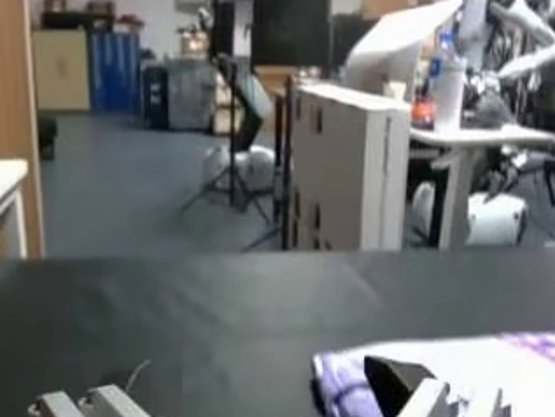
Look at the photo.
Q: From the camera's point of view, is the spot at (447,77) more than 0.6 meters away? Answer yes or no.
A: Yes
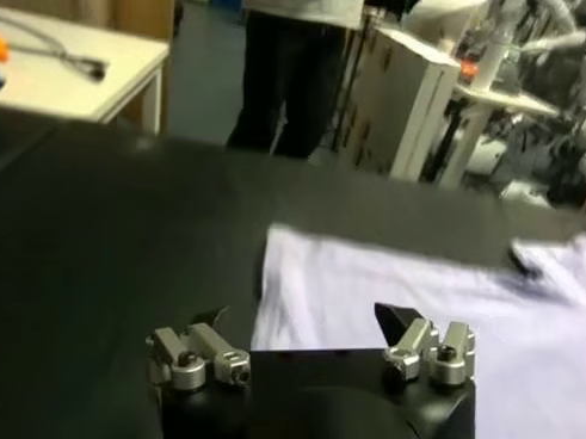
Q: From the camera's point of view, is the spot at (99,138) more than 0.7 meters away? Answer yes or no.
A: No
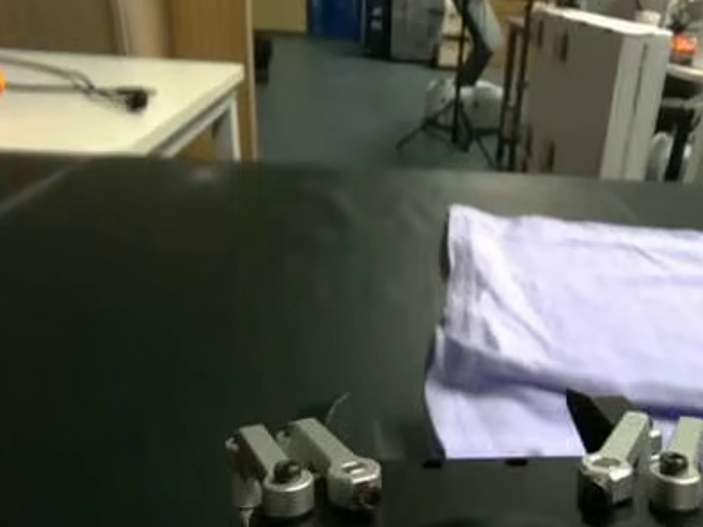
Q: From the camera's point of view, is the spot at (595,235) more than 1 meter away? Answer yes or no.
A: No
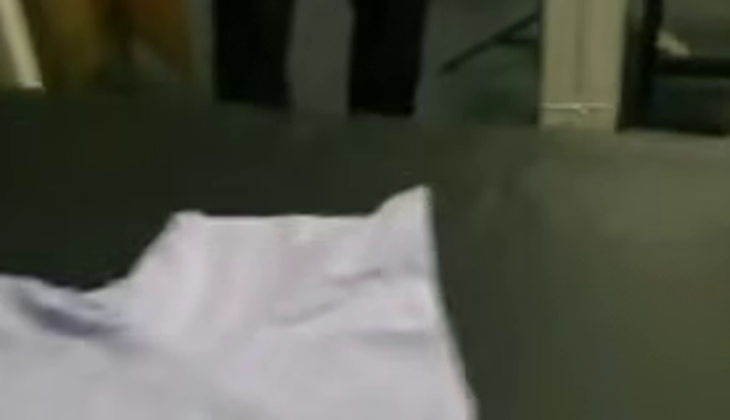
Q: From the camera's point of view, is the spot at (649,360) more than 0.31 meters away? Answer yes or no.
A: Yes
